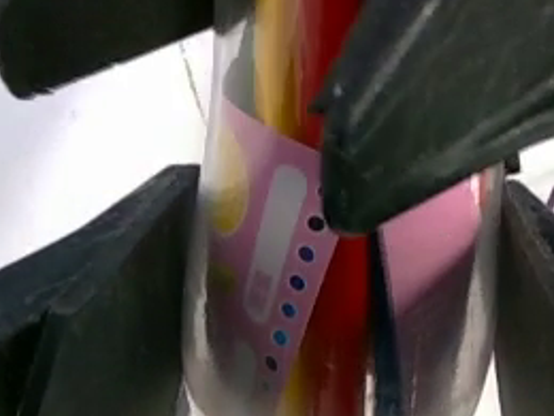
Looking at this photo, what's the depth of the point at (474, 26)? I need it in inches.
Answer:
2.9
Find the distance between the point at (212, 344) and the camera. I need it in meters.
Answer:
0.130
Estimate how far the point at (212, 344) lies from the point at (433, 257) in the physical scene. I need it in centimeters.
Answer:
3.8
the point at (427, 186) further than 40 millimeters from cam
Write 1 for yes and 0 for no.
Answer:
1
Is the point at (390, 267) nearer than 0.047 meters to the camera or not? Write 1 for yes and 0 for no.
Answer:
0
